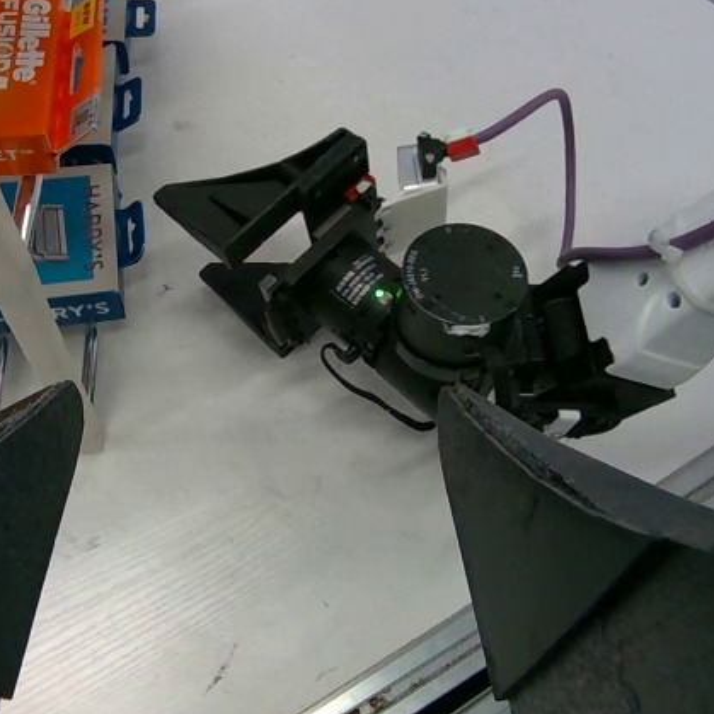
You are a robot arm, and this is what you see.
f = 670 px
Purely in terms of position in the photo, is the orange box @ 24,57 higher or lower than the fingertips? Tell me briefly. In the photo, the orange box @ 24,57 appears higher than the fingertips.
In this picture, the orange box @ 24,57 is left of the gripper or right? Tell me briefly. For alignment with the orange box @ 24,57, the direction of travel is left.
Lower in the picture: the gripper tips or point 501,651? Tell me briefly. In the picture, point 501,651 appears lower than the gripper tips.
